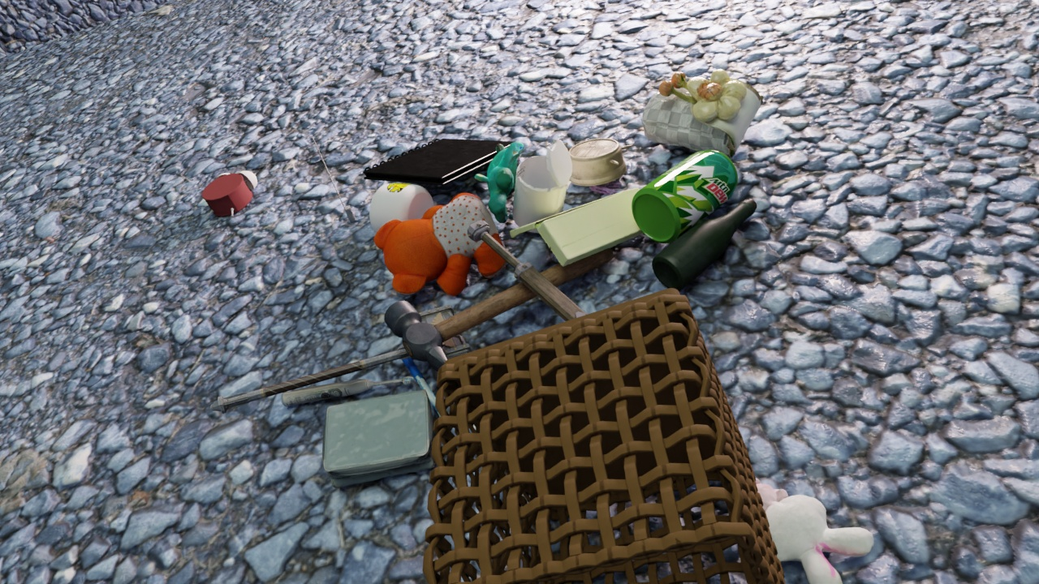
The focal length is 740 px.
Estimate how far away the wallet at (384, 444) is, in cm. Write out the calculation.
Edges: (323, 438), (431, 438)
Real size ≈ 12.9 cm
Size in pixels = 431 - 323 = 108 px
Depth = focal length * real size / size in pixels = 740 * 12.9 / 108 = 88.4 cm
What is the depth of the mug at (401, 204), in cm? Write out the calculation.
Edges: (369, 218), (432, 198)
Real size ≈ 10.6 cm
Size in pixels = sqrt((432 - 369)^2 + (218 - 198)^2) = 66 px
Depth = focal length * real size / size in pixels = 740 * 10.6 / 66 = 118.8 cm
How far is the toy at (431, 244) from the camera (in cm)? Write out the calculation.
Edges: (390, 271), (497, 229)
Real size ≈ 17.1 cm
Size in pixels = sqrt((497 - 390)^2 + (271 - 229)^2) = 115 px
Depth = focal length * real size / size in pixels = 740 * 17.1 / 115 = 110.0 cm
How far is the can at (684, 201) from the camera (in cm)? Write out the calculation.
Edges: (638, 227), (733, 163)
Real size ≈ 15.9 cm
Size in pixels = sqrt((733 - 638)^2 + (227 - 163)^2) = 115 px
Depth = focal length * real size / size in pixels = 740 * 15.9 / 115 = 102.3 cm
